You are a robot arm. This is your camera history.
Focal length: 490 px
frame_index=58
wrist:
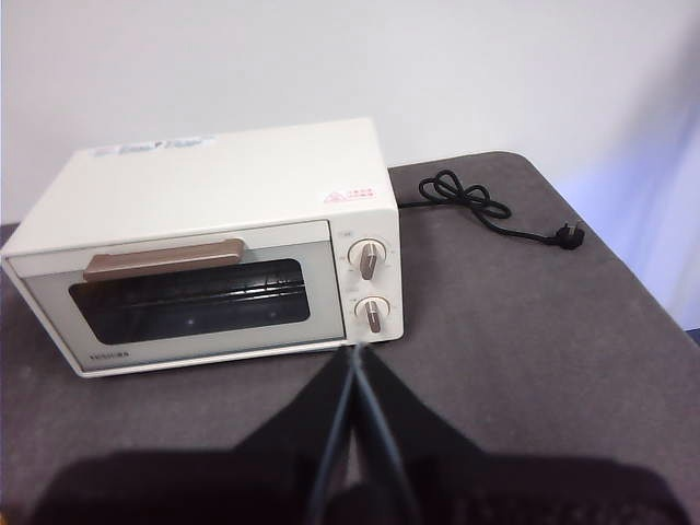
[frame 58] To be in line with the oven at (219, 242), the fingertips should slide 12.5 centimeters to the left.
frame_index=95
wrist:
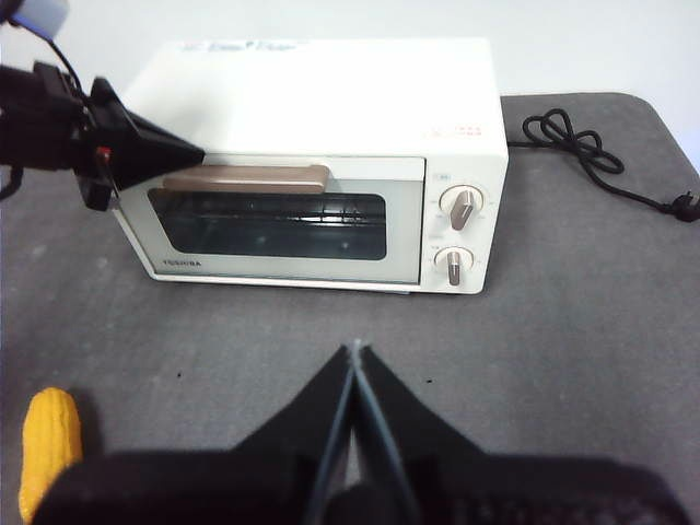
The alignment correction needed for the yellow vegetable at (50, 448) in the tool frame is 25.4 centimeters to the left and 22.1 centimeters down.
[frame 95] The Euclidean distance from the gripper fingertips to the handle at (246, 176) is 30.0 centimeters.
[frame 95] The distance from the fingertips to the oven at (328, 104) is 35.7 centimeters.
